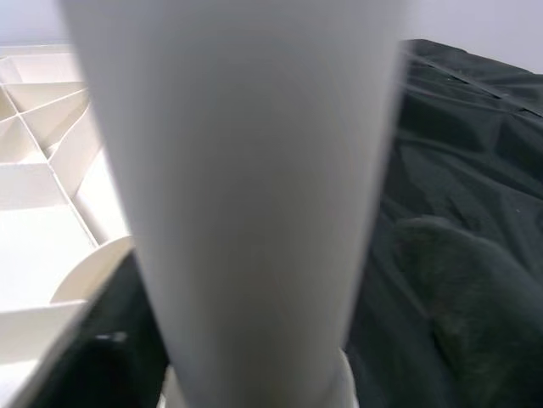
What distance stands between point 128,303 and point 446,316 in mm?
63

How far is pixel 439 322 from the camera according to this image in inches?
2.86

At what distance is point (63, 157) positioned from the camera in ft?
0.839

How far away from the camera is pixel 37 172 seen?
24.0 cm

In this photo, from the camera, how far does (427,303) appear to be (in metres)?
0.075

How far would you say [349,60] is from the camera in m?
0.073

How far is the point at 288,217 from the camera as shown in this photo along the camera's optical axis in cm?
5.1

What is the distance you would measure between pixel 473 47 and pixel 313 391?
549 millimetres

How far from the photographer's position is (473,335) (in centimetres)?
6.4

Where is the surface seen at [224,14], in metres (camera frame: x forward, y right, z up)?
(0.037, -0.005, 0.020)

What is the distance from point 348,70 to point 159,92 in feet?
0.147

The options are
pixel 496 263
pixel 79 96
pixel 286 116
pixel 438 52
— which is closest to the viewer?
pixel 286 116

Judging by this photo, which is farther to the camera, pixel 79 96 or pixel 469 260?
pixel 79 96

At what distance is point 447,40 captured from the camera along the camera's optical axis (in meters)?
0.462

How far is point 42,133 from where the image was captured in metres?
0.300

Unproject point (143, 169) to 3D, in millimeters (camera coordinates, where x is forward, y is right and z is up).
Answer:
(51, -19, 5)

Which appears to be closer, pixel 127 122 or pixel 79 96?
pixel 127 122

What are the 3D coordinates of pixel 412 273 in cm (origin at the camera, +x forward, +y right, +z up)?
(8.0, 3.4, -1.7)

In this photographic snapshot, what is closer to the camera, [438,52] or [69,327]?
[69,327]

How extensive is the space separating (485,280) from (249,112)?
58 millimetres

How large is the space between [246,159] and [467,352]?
0.179 feet

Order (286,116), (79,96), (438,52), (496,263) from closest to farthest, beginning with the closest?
(286,116)
(496,263)
(79,96)
(438,52)
